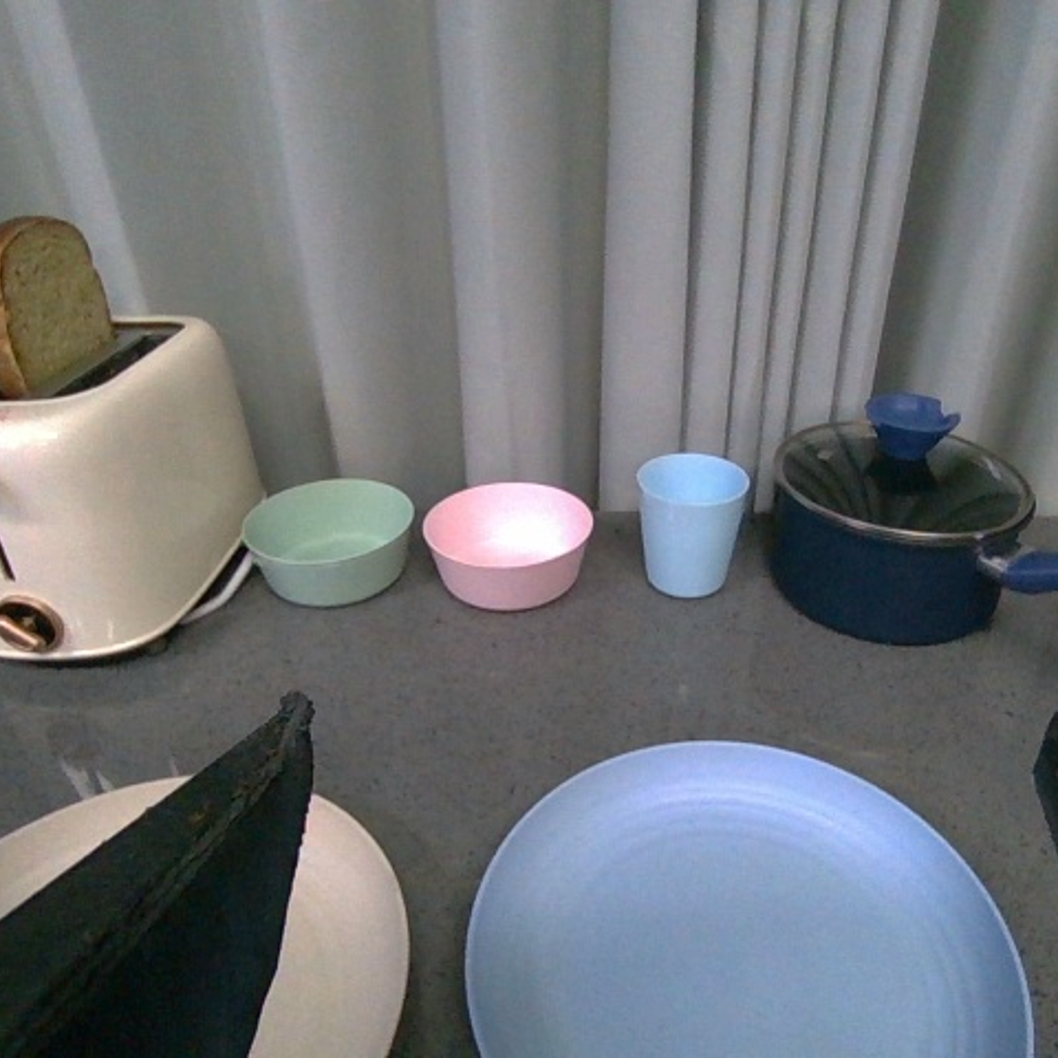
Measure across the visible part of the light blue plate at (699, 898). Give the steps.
Real size ~ 22.1 cm
Opposite edges: (477, 900), (990, 900)
Size in the image = 990 - 477 = 513 px
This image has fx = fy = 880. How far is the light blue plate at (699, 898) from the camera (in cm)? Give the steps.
Distance = focal length * real size / size in the image = 880 * 22.1 / 513 = 37.9 cm
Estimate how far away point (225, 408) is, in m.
0.621
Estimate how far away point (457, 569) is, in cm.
57.9
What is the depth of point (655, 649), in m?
0.566
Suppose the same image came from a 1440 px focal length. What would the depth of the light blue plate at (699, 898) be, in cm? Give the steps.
Distance = focal length * real size / size in the image = 1440 * 22.1 / 513 = 62.0 cm
